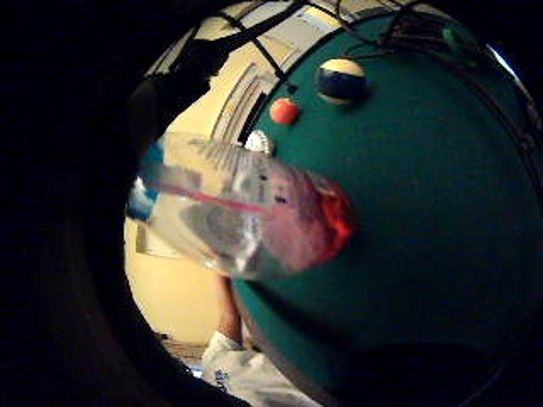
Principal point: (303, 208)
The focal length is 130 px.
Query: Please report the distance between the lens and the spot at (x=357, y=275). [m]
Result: It's about 0.095 metres away.
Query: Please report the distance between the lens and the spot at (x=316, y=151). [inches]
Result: About 6.6 inches from the camera.
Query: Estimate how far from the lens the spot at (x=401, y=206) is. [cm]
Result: Around 7.6 centimetres.
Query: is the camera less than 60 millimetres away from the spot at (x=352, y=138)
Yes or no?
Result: no
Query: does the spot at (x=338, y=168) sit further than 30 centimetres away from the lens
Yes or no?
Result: no
